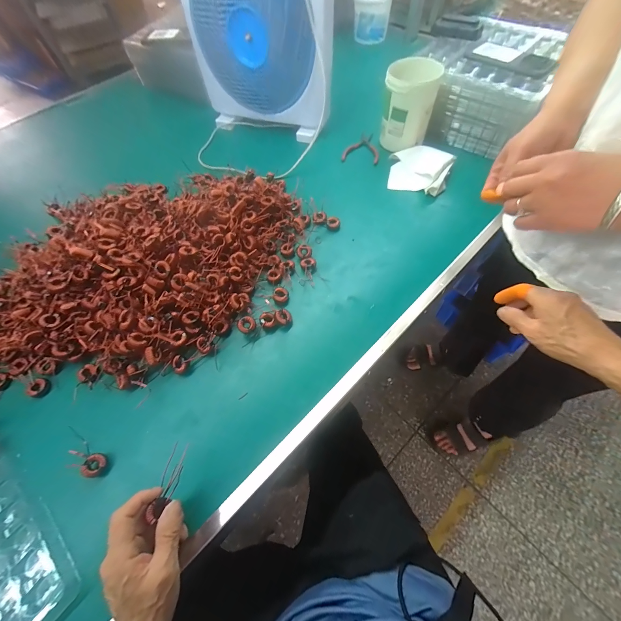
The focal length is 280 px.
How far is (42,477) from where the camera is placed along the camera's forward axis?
13.97 inches

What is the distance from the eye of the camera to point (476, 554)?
839mm

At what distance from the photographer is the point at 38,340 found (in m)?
0.410

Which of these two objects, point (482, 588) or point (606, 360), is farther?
point (482, 588)

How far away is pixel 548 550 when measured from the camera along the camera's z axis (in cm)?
83.0

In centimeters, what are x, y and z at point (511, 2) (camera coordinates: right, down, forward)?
(58.6, -89.7, 81.8)

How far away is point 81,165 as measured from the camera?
3.103ft

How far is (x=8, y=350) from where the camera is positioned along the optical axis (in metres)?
0.423

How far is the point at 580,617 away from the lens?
763mm

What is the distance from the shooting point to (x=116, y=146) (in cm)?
102.3

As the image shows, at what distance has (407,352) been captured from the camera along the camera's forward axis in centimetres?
111.1

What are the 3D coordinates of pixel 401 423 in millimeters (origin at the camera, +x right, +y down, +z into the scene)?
(335, 413, 1028)

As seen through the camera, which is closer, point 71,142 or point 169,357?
point 169,357

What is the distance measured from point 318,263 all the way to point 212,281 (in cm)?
18.4

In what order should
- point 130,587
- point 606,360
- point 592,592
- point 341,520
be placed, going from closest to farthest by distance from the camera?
point 130,587
point 606,360
point 341,520
point 592,592

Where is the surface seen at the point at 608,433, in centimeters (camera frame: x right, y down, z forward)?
(102.0, 42.1, 96.1)

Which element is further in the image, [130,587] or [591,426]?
[591,426]

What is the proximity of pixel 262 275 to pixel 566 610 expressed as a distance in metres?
1.217

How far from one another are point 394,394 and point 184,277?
906mm

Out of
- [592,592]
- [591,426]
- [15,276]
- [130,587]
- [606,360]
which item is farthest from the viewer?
[591,426]

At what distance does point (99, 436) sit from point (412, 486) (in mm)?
930

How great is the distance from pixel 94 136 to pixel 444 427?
159.8 cm

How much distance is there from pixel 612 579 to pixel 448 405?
1.922 feet
